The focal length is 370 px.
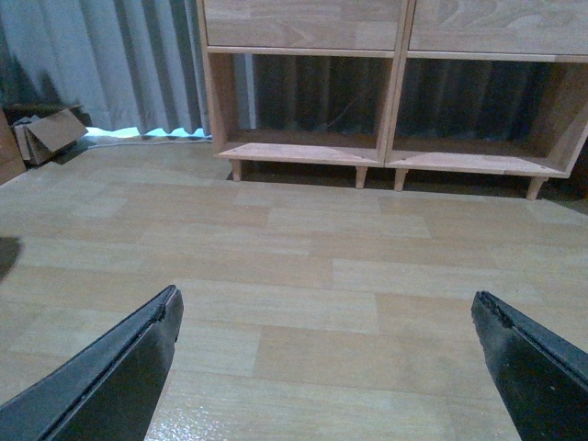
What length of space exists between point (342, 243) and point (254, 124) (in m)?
0.82

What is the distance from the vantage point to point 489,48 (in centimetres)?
103.6

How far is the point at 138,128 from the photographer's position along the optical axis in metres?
1.70

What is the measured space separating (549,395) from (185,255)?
0.95m

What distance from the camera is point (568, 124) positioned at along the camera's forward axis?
4.059 ft

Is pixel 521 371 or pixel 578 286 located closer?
pixel 521 371

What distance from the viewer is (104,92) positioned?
162.5cm

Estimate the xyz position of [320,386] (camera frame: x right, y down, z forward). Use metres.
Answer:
(0.047, 0.288, 0.651)

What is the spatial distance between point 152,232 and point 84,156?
2.518 ft

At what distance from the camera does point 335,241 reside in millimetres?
1026

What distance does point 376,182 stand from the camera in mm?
1372

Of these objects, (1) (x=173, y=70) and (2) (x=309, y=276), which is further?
(1) (x=173, y=70)

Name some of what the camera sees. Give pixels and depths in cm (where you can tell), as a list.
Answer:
- cardboard box (50,133)
- plank floor (294,238): 103.6 cm

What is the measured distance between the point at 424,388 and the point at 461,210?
2.336 feet

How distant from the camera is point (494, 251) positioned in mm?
994

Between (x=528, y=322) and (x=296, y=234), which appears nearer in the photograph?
(x=528, y=322)

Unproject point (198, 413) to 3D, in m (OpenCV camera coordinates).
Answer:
(-0.157, 0.314, 0.604)

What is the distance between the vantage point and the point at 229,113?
4.559 ft
